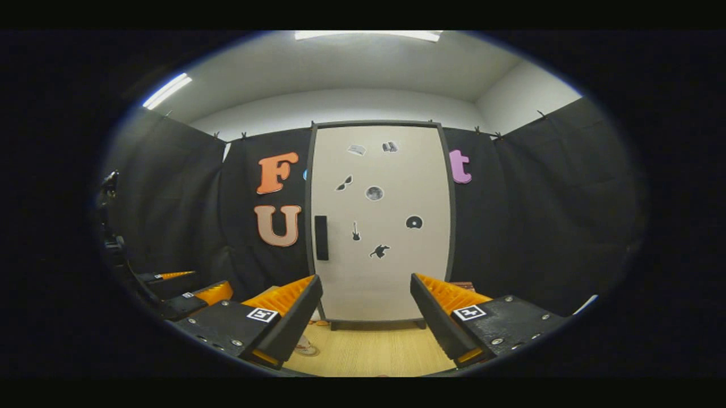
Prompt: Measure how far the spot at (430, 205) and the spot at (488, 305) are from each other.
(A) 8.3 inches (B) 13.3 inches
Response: B

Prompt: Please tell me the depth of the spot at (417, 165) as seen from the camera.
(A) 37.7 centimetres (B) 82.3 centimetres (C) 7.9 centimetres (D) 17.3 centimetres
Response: A

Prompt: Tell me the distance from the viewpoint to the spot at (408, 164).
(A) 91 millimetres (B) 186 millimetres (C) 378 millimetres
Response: C

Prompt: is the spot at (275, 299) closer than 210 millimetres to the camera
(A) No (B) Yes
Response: B

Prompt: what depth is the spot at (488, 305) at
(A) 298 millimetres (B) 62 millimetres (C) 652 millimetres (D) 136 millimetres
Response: B

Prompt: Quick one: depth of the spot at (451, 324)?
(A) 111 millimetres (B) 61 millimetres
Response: B

